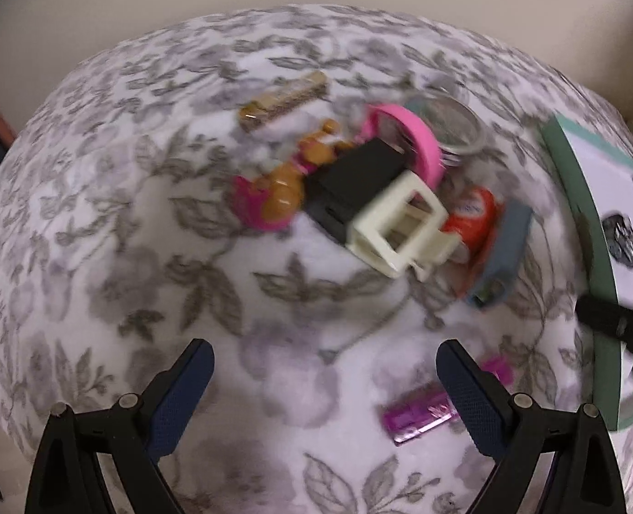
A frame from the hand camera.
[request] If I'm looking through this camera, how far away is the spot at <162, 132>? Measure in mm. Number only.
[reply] 211
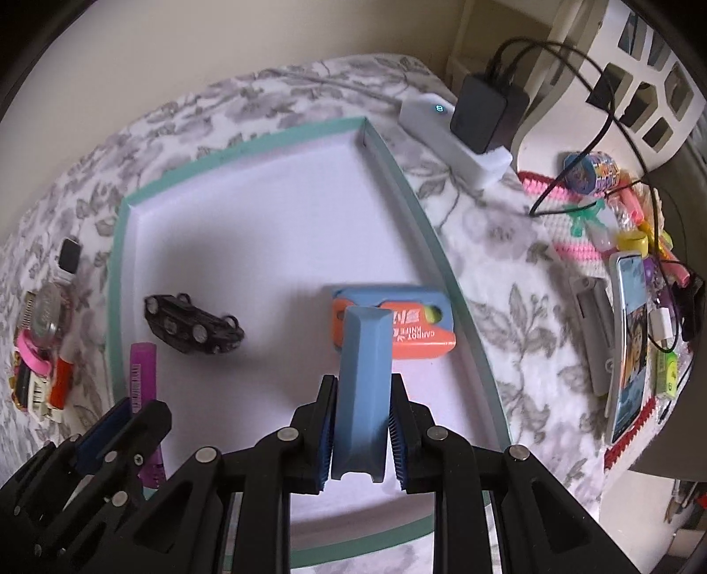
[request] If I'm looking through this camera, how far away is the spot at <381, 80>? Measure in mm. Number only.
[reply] 257
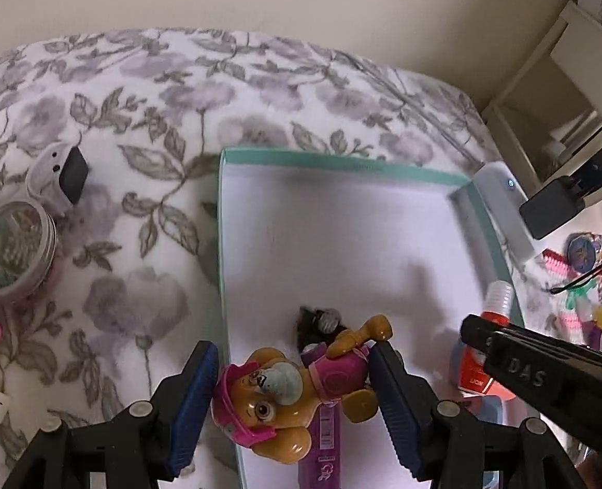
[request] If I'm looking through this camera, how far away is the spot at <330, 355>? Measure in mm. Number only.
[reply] 109
